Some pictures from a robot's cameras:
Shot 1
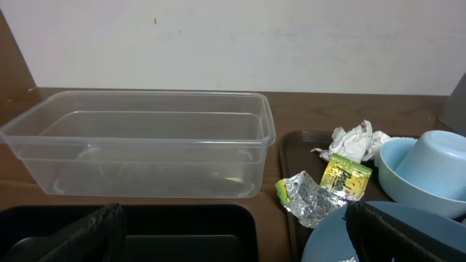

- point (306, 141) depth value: 0.427 metres
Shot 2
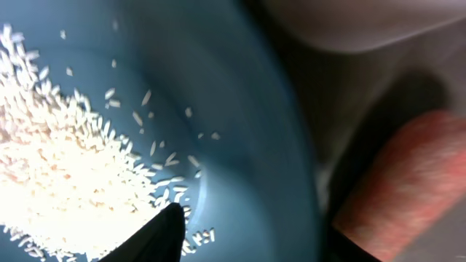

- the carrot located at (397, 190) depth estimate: 0.084 metres
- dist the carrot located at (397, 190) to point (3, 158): 0.174 metres
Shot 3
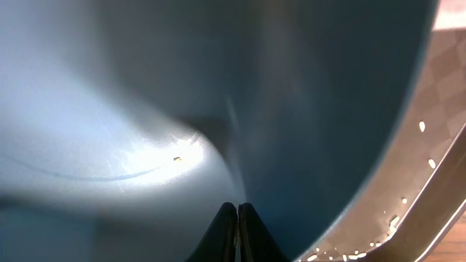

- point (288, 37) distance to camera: 0.101 metres
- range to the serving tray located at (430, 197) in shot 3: 0.141 metres
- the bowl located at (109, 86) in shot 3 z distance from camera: 0.104 metres
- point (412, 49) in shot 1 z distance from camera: 0.546 metres
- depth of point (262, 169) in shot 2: 0.103 metres
